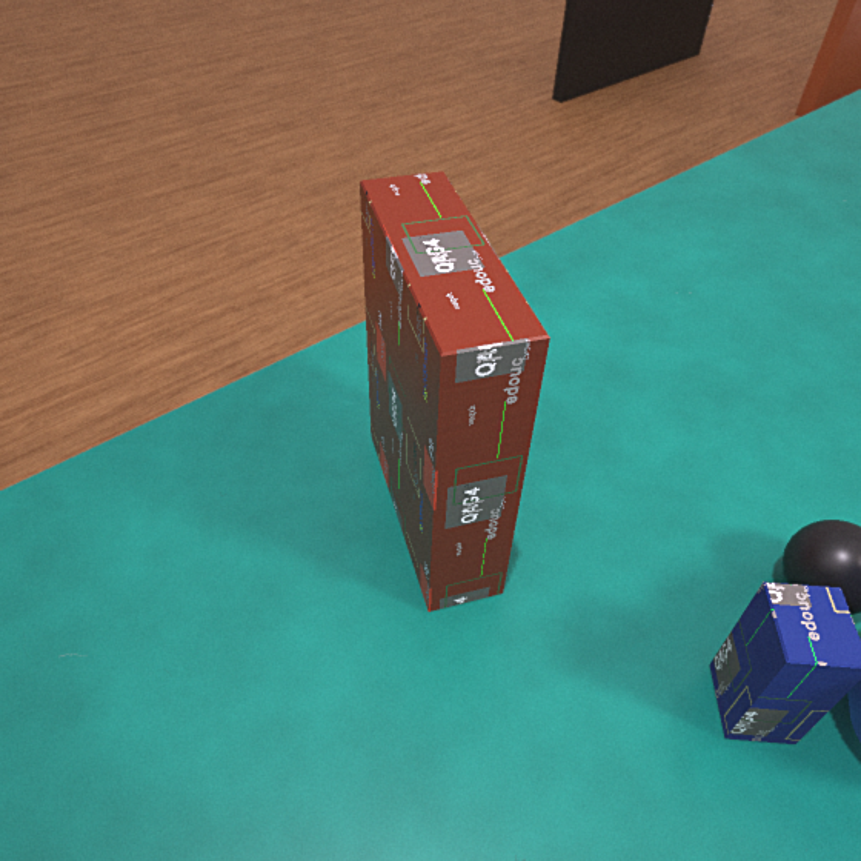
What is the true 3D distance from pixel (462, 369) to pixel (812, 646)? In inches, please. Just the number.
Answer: 6.1
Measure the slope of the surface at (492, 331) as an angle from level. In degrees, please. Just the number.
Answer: 0
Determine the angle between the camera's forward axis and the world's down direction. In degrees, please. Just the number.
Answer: 44
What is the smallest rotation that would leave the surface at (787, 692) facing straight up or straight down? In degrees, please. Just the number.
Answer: 90
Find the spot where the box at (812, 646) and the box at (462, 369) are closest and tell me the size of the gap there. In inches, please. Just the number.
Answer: 3.7
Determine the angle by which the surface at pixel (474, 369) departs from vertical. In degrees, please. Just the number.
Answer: 0
